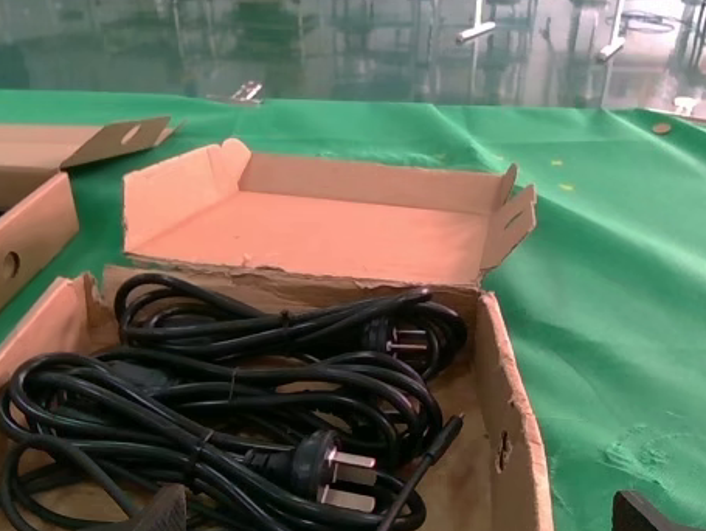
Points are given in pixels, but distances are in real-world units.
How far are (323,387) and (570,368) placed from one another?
5.60 inches

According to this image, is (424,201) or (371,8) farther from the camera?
(371,8)

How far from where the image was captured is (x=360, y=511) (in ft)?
0.789

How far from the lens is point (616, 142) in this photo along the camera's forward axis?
607mm

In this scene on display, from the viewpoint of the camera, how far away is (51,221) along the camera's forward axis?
450 mm

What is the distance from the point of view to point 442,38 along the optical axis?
11.558 feet

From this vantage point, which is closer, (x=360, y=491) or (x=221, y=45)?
(x=360, y=491)

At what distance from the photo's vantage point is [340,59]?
326.6cm

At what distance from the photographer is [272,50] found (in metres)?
3.471

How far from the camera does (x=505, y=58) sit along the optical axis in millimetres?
3175

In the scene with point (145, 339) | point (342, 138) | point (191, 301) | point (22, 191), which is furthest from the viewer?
point (342, 138)

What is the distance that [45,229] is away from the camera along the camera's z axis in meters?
0.443

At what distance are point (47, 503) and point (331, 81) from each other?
290.7 centimetres

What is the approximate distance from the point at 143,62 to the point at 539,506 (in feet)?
11.788

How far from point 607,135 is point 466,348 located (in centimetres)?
39.4

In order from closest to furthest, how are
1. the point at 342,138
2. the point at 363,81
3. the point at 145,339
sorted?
the point at 145,339, the point at 342,138, the point at 363,81

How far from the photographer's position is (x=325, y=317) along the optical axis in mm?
322

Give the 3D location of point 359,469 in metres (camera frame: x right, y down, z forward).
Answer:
(0.003, 0.088, 0.262)

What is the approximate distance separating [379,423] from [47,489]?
15.7cm

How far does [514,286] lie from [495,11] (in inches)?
155.92

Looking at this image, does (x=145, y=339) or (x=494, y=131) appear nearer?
(x=145, y=339)

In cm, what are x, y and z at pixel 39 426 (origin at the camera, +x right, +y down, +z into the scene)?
(-13.9, 7.1, 27.6)

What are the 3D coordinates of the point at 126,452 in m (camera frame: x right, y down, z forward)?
(-0.097, 0.080, 0.266)
